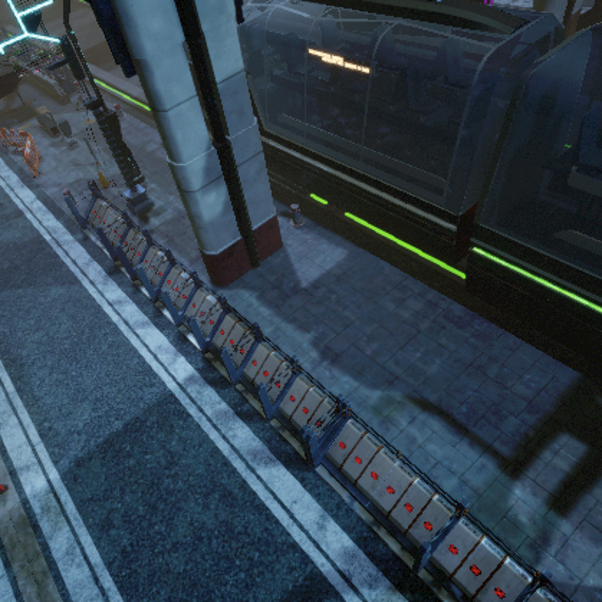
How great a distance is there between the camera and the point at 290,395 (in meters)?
9.01

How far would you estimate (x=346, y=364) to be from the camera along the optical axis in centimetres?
1000

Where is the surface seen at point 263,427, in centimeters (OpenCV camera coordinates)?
(-79, 258, 920)

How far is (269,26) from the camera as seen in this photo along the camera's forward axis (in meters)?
14.4

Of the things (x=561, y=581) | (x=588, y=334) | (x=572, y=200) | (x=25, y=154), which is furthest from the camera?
(x=25, y=154)

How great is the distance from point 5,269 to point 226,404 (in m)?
9.23

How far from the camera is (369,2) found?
9470 millimetres

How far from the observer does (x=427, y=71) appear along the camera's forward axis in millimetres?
10367

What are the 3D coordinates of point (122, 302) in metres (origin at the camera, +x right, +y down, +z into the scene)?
(-4.86, 0.05, 12.08)

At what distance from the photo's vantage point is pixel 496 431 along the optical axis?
8684 mm

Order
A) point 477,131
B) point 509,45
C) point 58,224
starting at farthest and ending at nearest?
1. point 509,45
2. point 58,224
3. point 477,131

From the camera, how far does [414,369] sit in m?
9.73

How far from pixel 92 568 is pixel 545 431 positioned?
846 cm

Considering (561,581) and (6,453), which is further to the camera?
(6,453)

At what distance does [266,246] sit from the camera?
12134mm

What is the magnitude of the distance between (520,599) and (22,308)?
13.0 metres

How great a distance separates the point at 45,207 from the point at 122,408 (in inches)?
380

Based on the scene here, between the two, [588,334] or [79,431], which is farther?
[79,431]

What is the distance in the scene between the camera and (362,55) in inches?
448

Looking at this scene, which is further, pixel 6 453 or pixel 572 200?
pixel 572 200

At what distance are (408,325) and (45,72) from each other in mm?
22924

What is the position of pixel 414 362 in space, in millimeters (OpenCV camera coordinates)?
(2336, 1315, 9845)

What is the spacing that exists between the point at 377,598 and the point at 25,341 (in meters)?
10.2
